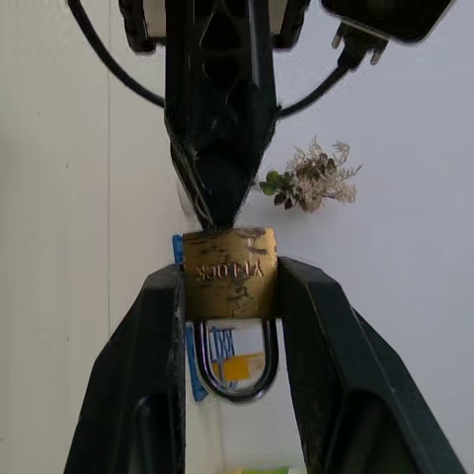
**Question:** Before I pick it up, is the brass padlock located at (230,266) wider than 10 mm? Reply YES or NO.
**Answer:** YES

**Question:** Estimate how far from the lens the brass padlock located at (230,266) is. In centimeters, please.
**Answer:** 9.6

